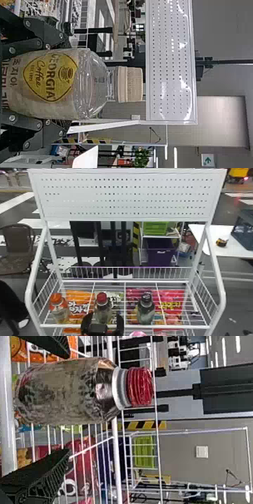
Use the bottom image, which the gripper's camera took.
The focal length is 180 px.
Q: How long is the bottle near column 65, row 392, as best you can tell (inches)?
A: 5.2
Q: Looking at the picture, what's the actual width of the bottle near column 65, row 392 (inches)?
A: 2.5
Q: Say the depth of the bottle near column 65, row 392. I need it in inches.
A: 6.1
